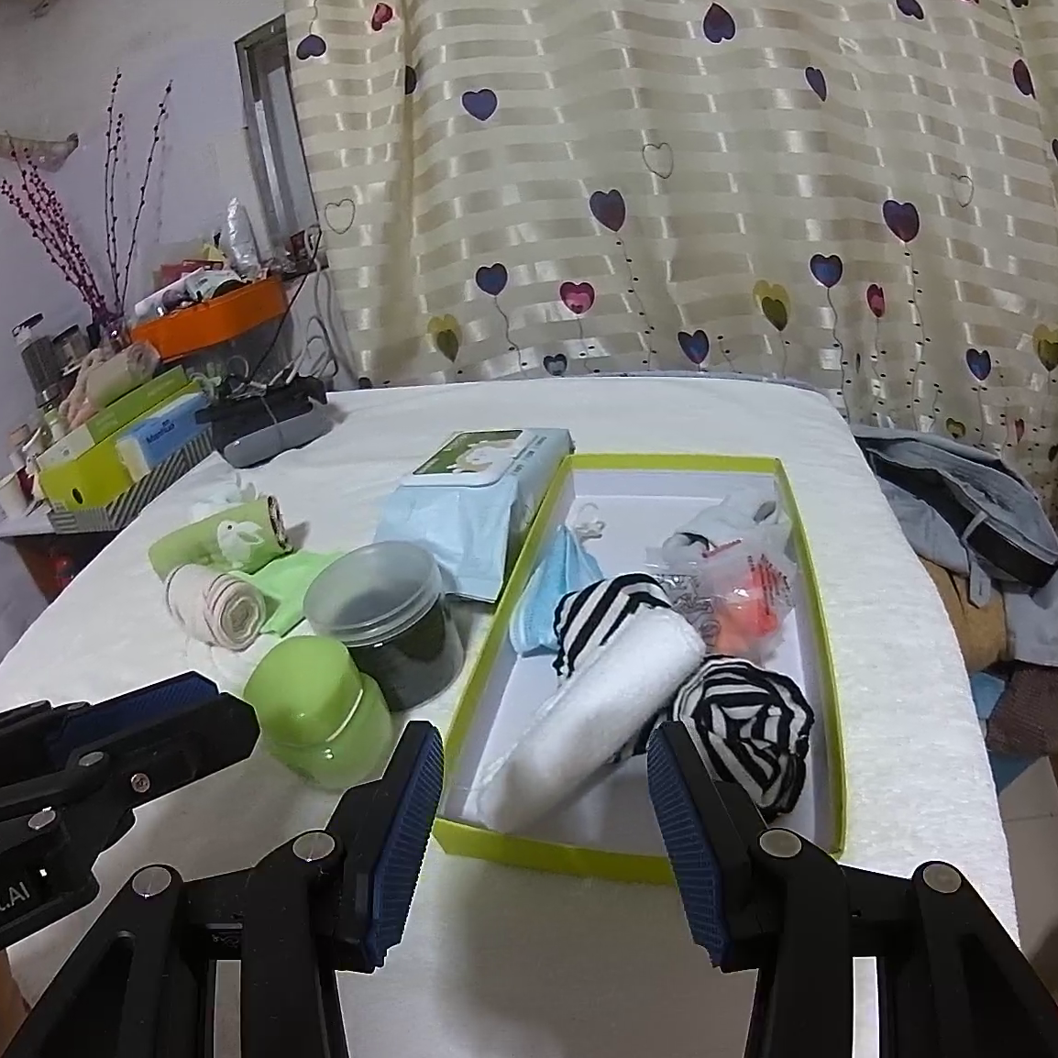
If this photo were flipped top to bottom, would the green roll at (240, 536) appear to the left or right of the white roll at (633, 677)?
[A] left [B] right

[A] left

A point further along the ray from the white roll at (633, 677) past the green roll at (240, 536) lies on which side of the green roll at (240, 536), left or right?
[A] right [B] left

[B] left

